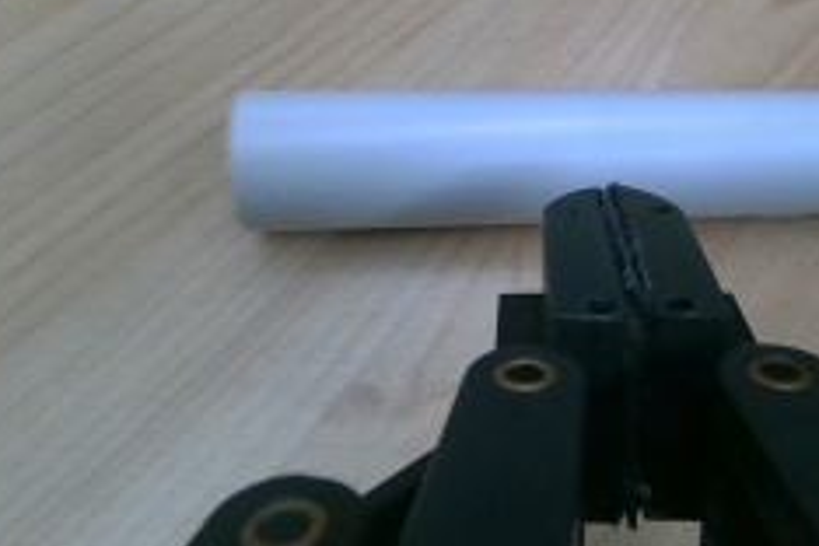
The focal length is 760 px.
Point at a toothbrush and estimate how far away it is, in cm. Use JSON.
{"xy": [607, 155], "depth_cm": 14.1}
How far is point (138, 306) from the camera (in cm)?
13.6
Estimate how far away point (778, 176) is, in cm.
14.7
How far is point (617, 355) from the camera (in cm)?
7.6
